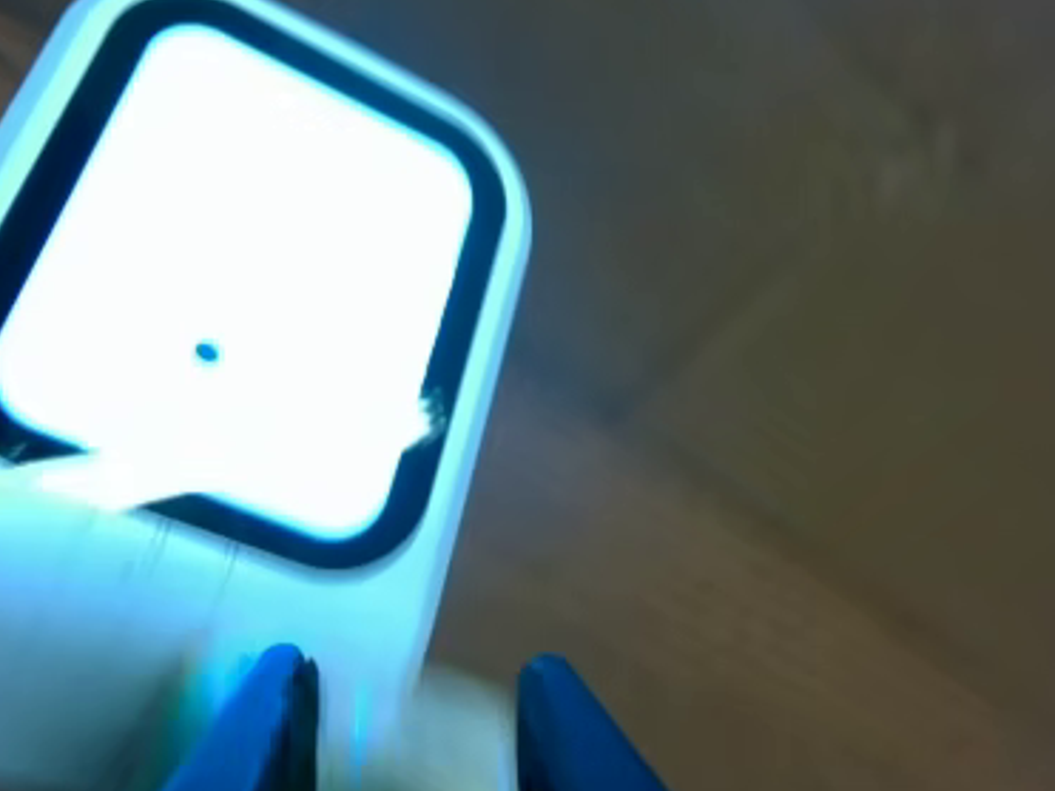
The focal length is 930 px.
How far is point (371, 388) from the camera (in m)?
0.147
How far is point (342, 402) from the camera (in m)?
0.144
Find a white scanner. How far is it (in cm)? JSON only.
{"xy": [132, 479], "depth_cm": 12.7}
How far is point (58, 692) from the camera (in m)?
0.133
